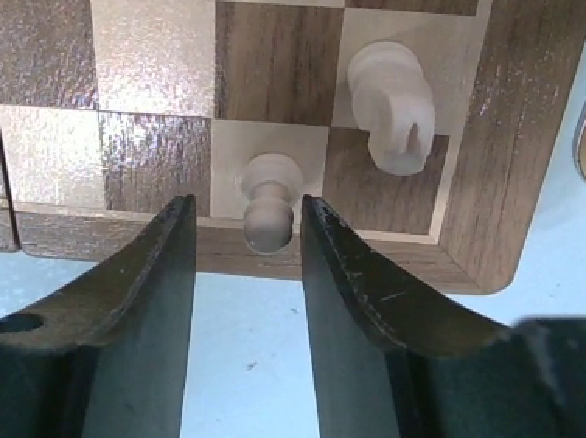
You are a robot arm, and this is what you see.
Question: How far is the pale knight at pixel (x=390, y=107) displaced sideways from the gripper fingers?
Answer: 27 millimeters right

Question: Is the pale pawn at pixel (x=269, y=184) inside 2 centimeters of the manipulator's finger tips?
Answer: yes

